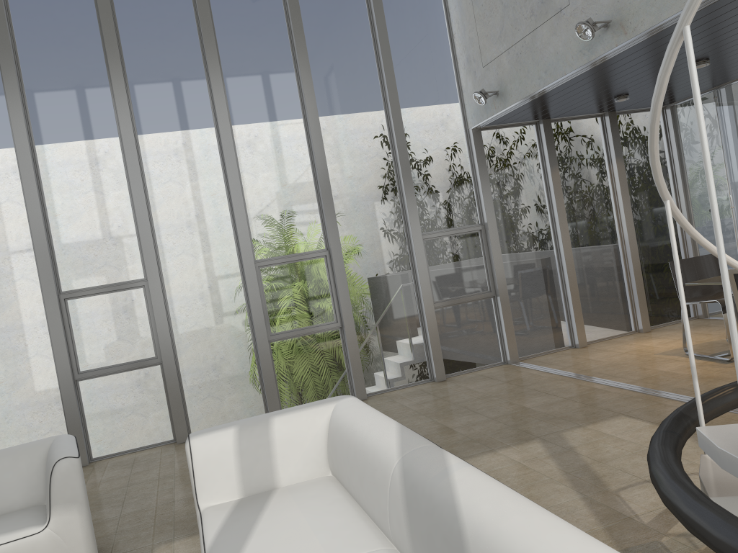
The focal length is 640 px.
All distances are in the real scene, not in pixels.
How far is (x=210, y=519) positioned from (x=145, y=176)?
163 inches

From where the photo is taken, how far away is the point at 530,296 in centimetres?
742

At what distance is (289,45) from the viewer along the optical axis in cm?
667

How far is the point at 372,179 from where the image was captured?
22.6ft

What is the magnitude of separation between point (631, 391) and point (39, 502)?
439cm

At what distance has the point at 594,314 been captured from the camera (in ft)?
25.2

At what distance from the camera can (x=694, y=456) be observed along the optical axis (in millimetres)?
3693

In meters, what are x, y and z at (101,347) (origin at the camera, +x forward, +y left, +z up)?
(6.08, 2.55, -0.68)

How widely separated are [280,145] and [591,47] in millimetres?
3133

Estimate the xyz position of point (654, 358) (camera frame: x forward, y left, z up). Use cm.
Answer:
(633, -282, -81)

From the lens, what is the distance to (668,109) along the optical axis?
7.95 metres

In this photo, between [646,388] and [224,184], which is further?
[224,184]

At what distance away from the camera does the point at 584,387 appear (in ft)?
18.6

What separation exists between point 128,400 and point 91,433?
44cm

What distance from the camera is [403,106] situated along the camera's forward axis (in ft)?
23.1

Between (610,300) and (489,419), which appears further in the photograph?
(610,300)

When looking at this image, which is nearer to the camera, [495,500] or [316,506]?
[495,500]

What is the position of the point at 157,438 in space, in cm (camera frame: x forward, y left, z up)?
(621, 205, -157)

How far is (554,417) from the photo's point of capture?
4.93m

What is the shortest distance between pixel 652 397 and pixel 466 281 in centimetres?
261

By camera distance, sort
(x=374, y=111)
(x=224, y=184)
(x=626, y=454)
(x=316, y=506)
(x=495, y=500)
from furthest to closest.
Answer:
(x=374, y=111), (x=224, y=184), (x=626, y=454), (x=316, y=506), (x=495, y=500)

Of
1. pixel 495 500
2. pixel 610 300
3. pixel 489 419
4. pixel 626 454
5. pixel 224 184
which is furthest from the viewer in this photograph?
pixel 610 300

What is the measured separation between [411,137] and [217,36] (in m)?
2.27
